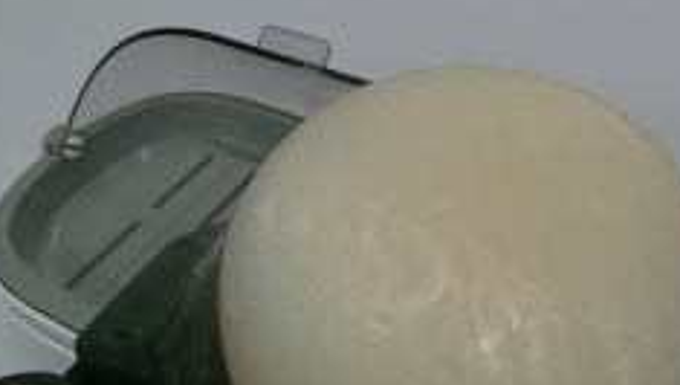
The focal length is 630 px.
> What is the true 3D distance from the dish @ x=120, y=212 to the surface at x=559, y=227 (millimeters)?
Approx. 141 millimeters
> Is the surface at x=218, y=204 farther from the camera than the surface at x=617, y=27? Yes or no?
No
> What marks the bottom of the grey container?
Long, dark, narrow slots
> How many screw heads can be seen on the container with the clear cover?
One
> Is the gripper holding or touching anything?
A large, pale, rounded object is right up against the dark gripper part, though it's unclear whether it is being gripped.
